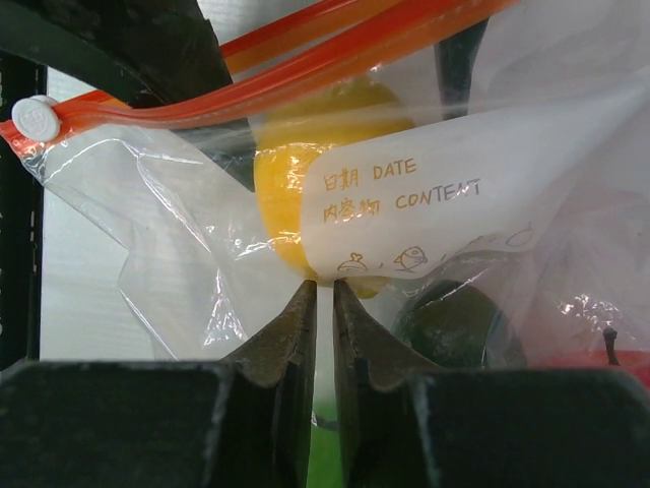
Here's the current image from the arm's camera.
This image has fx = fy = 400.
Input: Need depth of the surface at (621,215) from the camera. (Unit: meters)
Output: Approx. 0.187 m
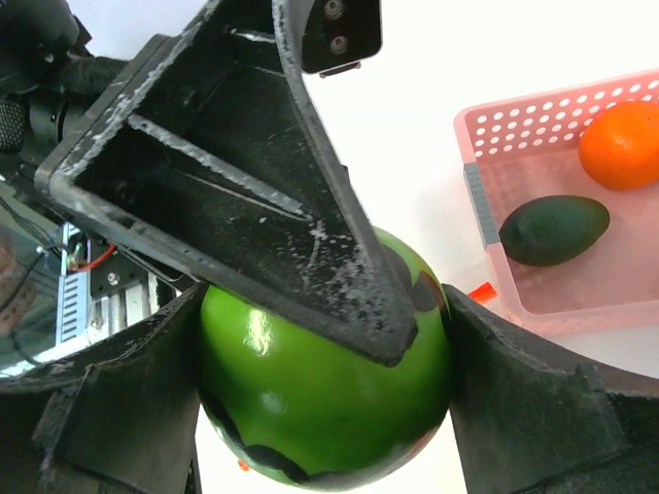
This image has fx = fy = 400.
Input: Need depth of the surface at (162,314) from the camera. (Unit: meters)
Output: Approx. 0.110 m
